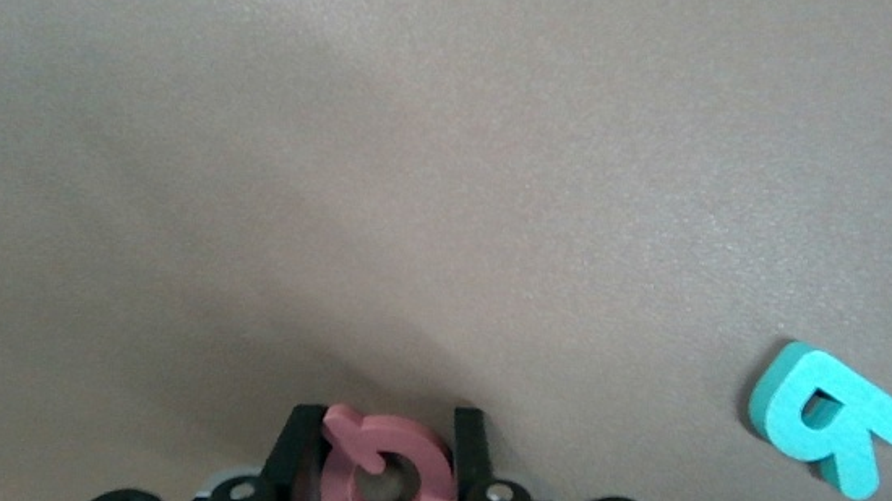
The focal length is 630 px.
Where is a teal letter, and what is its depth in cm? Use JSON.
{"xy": [816, 409], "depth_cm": 15.2}
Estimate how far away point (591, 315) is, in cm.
15.2
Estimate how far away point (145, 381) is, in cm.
15.6
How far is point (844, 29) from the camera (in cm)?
14.4
